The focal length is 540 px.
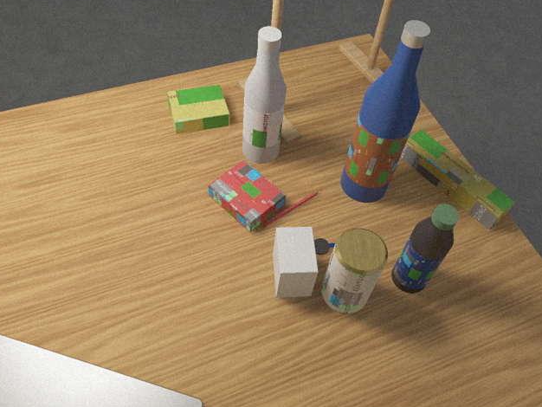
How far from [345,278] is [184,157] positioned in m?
0.355

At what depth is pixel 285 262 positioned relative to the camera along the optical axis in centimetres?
69.2

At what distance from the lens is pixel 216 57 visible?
2109 millimetres

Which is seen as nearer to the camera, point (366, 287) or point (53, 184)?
point (366, 287)

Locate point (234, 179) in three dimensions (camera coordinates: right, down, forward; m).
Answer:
(-0.055, -0.036, 0.818)

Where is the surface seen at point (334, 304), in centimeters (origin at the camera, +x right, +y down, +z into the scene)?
(8.5, 13.5, 72.1)

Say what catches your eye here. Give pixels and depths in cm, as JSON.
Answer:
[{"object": "key", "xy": [322, 246], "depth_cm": 79.0}, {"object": "bottle", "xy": [385, 120], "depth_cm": 69.6}, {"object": "box", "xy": [198, 109], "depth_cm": 89.3}]

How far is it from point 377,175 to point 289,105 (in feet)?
0.812

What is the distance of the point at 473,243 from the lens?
0.815 m

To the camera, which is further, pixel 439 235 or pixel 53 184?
pixel 53 184

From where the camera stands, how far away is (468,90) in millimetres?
2110

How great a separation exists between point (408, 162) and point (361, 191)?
125 millimetres

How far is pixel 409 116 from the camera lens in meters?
0.695

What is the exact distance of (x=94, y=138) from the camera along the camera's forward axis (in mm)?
881

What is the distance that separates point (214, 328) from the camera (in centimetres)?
71.2

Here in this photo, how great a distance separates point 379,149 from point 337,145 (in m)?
0.175

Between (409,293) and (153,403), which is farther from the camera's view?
(409,293)

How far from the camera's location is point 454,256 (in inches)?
31.48
